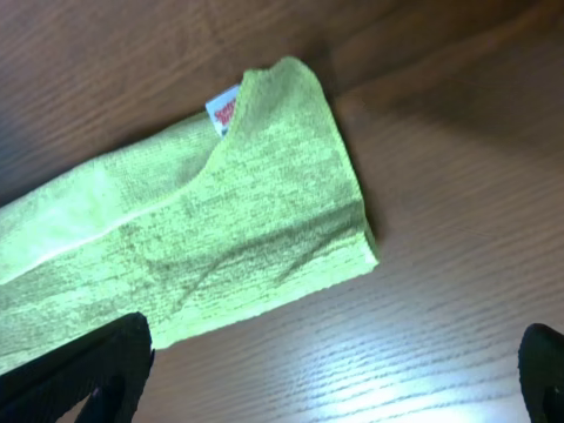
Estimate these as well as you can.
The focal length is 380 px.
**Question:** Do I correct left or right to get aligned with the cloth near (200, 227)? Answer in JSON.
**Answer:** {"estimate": "left"}

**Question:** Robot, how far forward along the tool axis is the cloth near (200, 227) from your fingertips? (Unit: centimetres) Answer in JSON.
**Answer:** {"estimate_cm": 12.9}

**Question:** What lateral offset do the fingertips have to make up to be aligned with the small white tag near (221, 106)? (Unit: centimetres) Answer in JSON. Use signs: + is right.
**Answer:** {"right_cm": -6.3}

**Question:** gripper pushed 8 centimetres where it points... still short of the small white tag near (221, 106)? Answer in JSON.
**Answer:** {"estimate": true}

